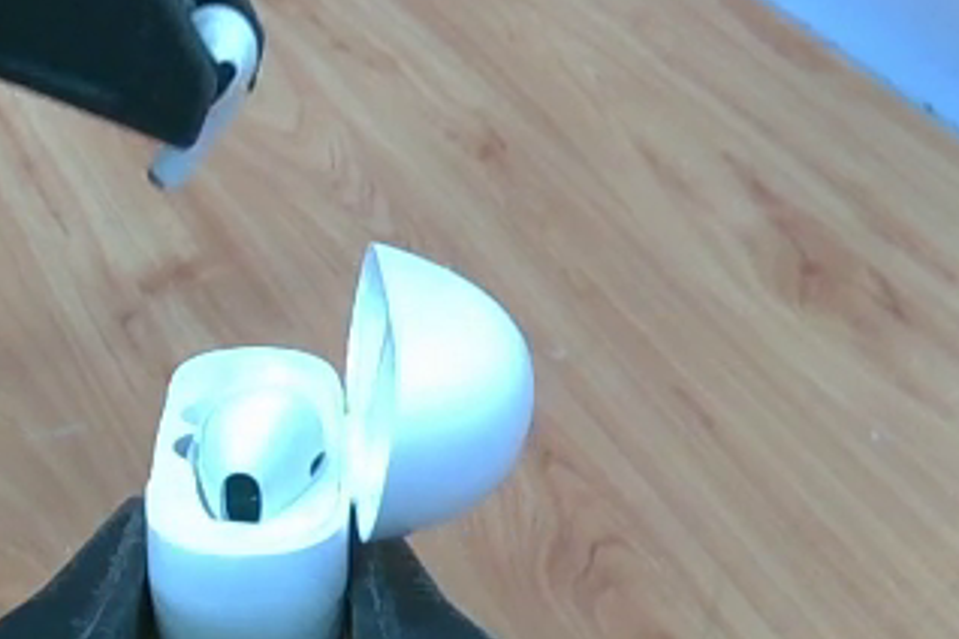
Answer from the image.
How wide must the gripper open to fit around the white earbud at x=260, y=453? My estimate is 0.014 meters.
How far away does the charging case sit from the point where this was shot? The depth is 0.109 meters.
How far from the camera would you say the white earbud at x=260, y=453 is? 0.116 meters from the camera.
